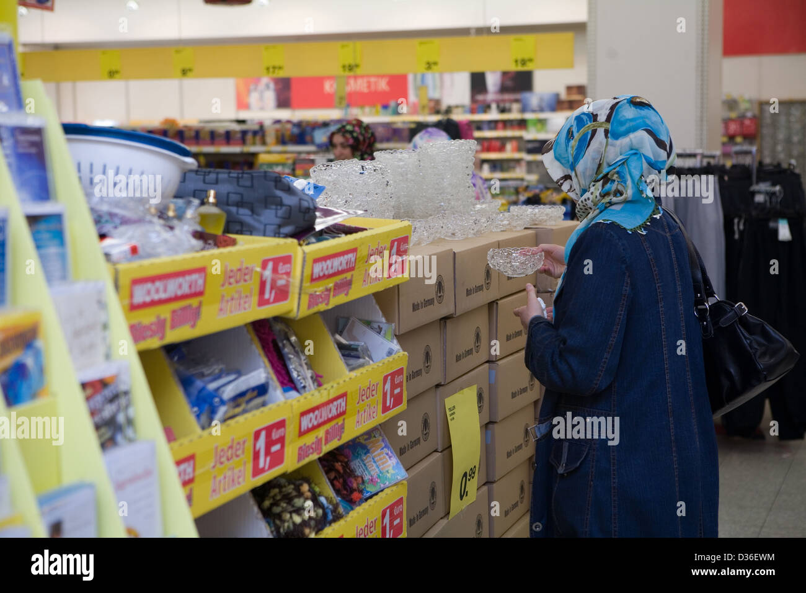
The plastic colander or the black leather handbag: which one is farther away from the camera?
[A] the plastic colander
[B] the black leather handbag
[B]

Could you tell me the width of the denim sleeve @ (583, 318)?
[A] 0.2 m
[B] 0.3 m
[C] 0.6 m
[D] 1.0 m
[A]

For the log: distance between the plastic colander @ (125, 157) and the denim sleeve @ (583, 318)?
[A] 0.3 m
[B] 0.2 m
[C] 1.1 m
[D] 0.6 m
[C]

